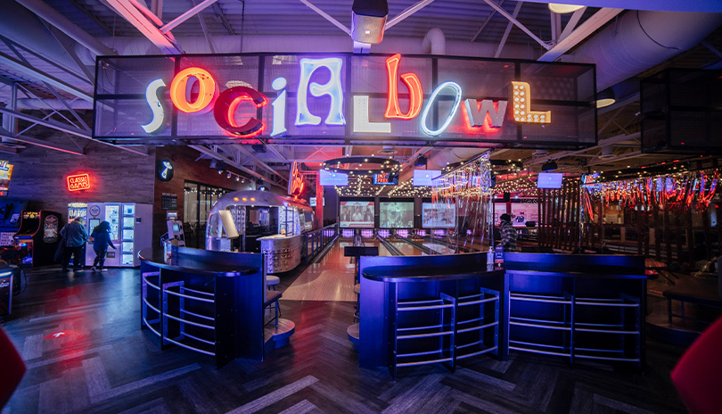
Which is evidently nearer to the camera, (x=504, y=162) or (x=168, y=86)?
(x=168, y=86)

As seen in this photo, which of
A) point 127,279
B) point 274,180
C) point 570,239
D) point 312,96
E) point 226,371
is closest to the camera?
point 226,371

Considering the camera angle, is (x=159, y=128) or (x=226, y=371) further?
(x=159, y=128)

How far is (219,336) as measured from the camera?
3.27 m

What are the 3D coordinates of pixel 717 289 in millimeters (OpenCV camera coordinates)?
(5159, 1194, 4059)

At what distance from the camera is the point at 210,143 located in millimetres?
4066

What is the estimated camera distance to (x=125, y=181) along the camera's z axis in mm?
9398

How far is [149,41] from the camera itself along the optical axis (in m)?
4.41

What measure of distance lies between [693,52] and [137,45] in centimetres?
882

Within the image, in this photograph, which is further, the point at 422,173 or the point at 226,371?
the point at 422,173

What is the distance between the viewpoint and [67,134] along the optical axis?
9.20 meters

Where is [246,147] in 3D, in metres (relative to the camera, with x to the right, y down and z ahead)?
(-4.32, -2.23, 10.56)

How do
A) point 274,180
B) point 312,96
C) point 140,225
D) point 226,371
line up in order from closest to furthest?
point 226,371
point 312,96
point 140,225
point 274,180

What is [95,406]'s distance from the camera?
8.48 ft

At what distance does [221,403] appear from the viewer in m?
2.63

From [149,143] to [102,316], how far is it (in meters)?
3.11

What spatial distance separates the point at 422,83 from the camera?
3.95 m

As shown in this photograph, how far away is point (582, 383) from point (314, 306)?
3916 mm

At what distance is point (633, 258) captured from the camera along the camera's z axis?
3617 mm

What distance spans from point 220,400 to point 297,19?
505 cm

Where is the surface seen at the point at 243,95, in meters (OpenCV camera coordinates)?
(-1.47, -1.40, 3.51)

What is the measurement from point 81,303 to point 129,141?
3.63m

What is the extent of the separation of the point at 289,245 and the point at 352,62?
548cm
